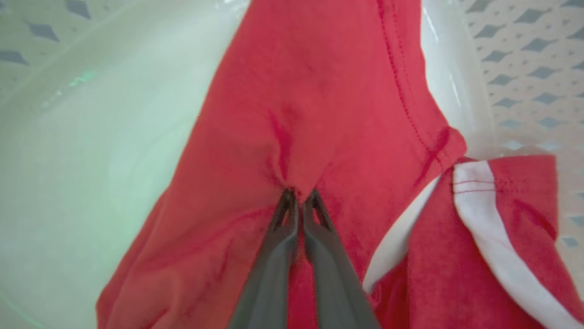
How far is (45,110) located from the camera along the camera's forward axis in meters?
0.089

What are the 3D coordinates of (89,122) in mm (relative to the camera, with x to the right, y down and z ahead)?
(-84, -18, 97)

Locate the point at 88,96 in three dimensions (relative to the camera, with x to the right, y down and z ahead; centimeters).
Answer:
(-8.3, -2.7, 9.4)

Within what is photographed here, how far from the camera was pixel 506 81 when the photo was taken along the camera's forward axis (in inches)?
4.30

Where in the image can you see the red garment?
(319,88)

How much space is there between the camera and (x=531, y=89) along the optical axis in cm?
10.3

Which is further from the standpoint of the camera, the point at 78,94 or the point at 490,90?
the point at 490,90

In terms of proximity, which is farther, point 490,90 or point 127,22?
point 490,90

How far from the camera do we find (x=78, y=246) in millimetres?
103

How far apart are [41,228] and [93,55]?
7.9cm

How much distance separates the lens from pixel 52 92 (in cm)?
8.8

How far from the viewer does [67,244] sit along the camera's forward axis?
102mm

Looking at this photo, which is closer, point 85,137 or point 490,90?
point 85,137

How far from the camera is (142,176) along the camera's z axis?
10.6 centimetres

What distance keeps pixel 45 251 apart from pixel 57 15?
0.099 m

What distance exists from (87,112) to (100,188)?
3.3cm

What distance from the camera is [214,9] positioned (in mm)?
101

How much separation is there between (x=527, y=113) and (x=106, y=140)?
0.646ft
